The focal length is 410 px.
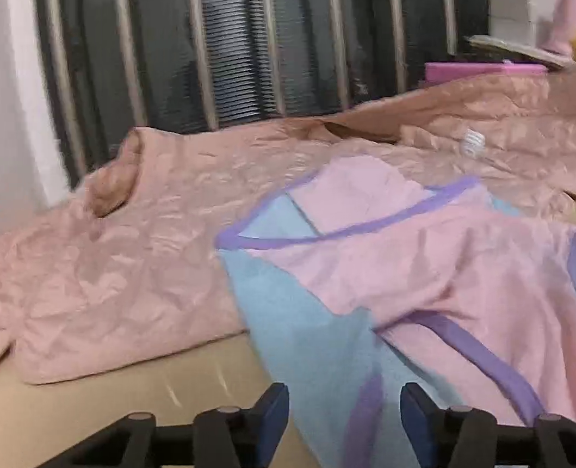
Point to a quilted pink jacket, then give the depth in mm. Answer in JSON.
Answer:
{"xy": [129, 259], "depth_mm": 358}

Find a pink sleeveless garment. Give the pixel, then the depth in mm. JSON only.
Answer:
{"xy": [455, 276], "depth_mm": 247}

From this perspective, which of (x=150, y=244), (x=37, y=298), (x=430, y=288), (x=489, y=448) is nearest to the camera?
(x=489, y=448)

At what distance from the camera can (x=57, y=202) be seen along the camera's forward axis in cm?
80.4

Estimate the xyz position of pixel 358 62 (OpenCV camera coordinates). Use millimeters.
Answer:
(147, -394, 859)

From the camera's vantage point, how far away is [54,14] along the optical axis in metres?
0.593

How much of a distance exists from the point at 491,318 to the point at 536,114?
0.475 metres

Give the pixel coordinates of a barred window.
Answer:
(237, 20)

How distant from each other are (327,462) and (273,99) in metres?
0.742

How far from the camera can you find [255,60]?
2.514 ft

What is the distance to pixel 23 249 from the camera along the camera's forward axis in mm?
487

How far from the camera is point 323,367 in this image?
19.5cm

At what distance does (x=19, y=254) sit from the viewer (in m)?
0.472

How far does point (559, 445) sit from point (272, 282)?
0.745ft

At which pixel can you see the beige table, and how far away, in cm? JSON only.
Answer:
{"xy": [74, 423], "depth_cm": 19.6}

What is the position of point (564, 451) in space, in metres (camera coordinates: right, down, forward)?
(0.061, 0.047, 0.065)

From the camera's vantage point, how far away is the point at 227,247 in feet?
1.129

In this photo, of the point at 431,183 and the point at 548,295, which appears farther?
the point at 431,183

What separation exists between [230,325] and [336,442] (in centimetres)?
11.5

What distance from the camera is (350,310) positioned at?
0.766ft

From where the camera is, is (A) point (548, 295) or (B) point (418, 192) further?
(B) point (418, 192)
